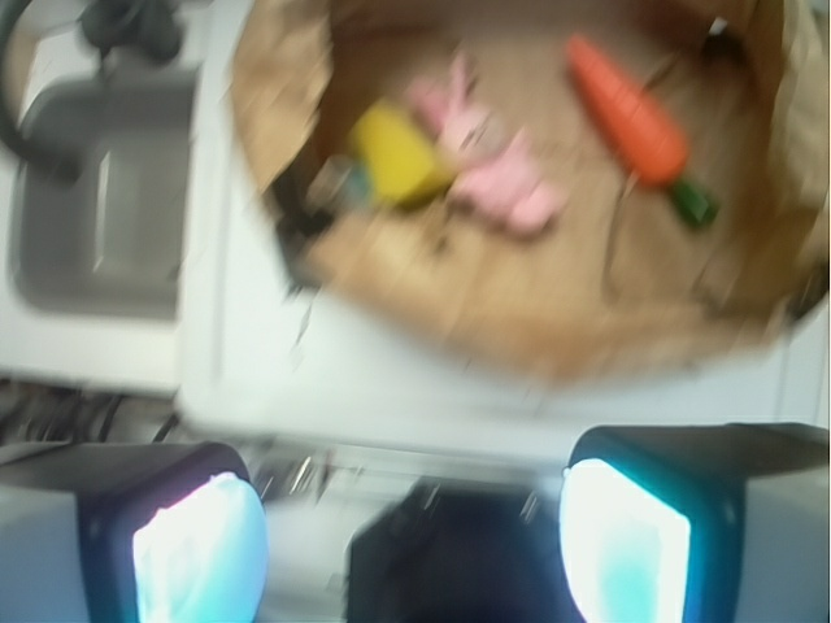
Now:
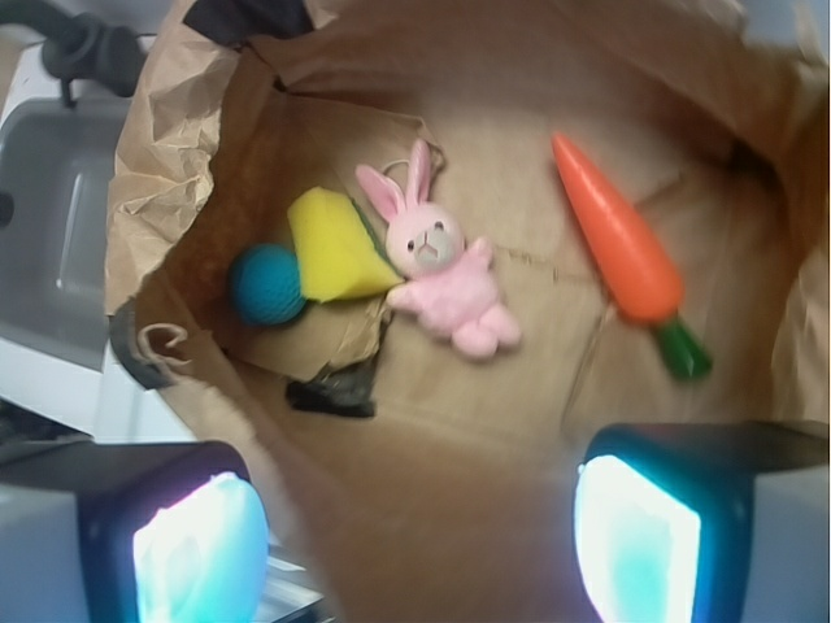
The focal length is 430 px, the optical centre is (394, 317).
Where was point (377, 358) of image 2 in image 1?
[444, 247]
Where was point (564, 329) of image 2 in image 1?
[595, 202]
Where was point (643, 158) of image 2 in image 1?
[636, 55]
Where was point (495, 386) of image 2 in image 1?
[545, 259]
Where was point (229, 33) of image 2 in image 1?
out of view
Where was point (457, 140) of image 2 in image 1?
[484, 57]
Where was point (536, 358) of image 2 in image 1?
[576, 230]
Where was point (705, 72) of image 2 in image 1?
out of view
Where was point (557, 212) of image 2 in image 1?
[574, 107]
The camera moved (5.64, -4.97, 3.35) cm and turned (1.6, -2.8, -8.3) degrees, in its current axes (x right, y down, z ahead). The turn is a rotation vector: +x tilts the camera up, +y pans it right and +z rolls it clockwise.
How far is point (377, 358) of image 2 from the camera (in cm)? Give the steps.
Match in image 1: (444, 247)
Lens distortion: small
With the camera's turn undone = (444, 247) rotated by (-1.6, 2.8, 8.3) degrees = (474, 268)
Shift in x = 474 - 377 = 97 px
Pixels from centre = 474 - 394 = 80 px
Depth = (focal length * move right - pixels from centre * move ahead) / shift = (430 * 5.64 - 80 * 3.35) / 97 = (2425.2 - 268) / 97 = 2157.2 / 97 = 22.2 cm
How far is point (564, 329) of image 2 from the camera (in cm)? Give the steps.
Match in image 1: (595, 202)
Lens distortion: small
With the camera's turn undone = (595, 202) rotated by (-1.6, 2.8, 8.3) degrees = (634, 244)
Shift in y = 244 - 329 = -85 px
Pixels from centre = 244 - 317 = -73 px
Depth = (focal length * move down - pixels from centre * move ahead) / shift = (430 * (-4.97) - (-73) * 3.35) / (-85) = (-2137.1 - (-244.55)) / (-85) = -1892.55 / (-85) = 22.3 cm
